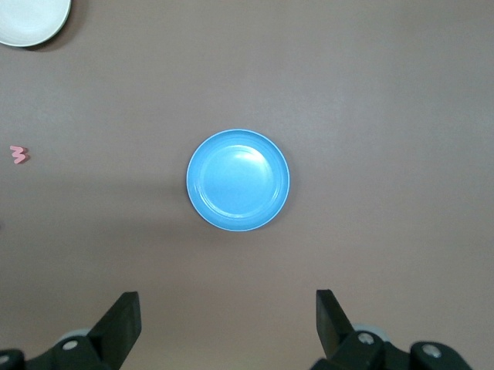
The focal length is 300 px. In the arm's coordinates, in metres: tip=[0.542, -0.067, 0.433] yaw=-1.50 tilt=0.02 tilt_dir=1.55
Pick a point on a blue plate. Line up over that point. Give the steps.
Blue plate: at (237, 179)
Where the gripper would land: (246, 191)
Error right in the picture ≈ -0.016 m
Error up in the picture ≈ 0.023 m
Picture right, in the arm's axes = (cos(yaw), sin(yaw)) = (cos(-1.50), sin(-1.50)) = (0.071, -0.997)
Picture up, in the arm's axes = (-sin(yaw), cos(yaw)) = (0.997, 0.071)
Move = error right * picture right + error up * picture up = -0.016 * (0.071, -0.997) + 0.023 * (0.997, 0.071) = (0.022, 0.018) m
Target = tip + move = (0.542, -0.067) + (0.022, 0.018) = (0.564, -0.049) m
Distance to move = sqrt(0.022^2 + 0.018^2) = 0.028 m
Lined up to begin with (within 0.02 m)? 0.028 >= 0.02, so no
